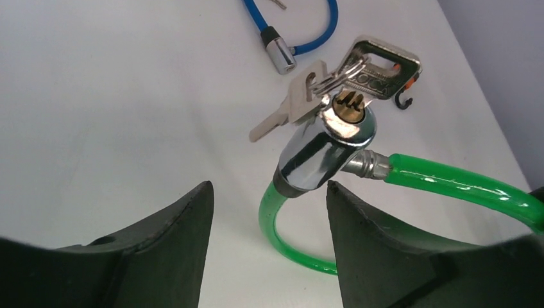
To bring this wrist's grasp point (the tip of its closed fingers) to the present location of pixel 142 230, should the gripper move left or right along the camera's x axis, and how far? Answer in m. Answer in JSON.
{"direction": "left", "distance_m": 0.039}

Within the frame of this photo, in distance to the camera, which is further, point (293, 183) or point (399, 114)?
point (399, 114)

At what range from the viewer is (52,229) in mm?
199

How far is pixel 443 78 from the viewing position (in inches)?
22.59

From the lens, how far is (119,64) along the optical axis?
262 mm

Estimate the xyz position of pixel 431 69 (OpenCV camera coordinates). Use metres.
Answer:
(0.325, -0.176, 0.562)

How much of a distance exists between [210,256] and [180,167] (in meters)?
0.085

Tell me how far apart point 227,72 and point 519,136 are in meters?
0.710

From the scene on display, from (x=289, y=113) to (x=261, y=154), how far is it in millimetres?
208

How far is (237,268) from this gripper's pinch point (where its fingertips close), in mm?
136

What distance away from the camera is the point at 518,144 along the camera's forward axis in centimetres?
64.2

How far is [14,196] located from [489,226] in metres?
0.627

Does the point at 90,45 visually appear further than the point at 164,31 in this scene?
No

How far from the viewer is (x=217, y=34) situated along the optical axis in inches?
13.01

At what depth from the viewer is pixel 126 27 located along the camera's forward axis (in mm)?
278

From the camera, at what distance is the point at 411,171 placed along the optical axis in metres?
0.107

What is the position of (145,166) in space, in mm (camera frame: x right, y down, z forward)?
(-113, 10, 243)

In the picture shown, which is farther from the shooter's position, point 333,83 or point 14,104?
point 14,104

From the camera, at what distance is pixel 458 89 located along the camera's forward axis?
592 mm

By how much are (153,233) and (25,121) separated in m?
0.210

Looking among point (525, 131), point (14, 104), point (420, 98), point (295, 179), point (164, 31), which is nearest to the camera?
point (295, 179)

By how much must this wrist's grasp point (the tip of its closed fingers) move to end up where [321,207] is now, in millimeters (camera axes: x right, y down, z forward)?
(57, 43, 168)

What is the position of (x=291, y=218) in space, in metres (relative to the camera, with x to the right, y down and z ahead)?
(0.019, 0.068, 0.294)

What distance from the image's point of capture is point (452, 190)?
0.367 feet

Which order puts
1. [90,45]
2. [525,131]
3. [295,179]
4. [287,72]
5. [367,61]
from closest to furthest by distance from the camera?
[367,61], [295,179], [90,45], [287,72], [525,131]

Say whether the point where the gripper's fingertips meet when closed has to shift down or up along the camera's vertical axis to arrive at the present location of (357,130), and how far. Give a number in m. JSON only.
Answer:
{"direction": "up", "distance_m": 0.026}

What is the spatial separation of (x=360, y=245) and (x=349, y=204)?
0.019 meters
